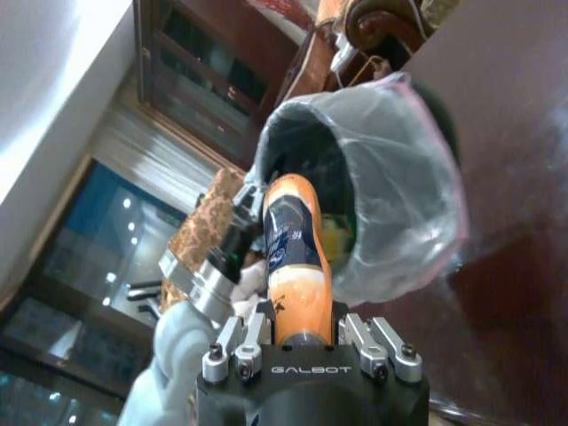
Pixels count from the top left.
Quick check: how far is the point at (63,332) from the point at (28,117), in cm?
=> Roughly 152.5 cm.
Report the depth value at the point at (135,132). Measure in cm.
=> 334.6 cm, roughly.
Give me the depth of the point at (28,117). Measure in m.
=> Somewhere near 2.175 m.
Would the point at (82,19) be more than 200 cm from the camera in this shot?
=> Yes.
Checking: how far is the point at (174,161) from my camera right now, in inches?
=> Around 137.5 in.
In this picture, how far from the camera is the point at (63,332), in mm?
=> It's 2760 mm away.
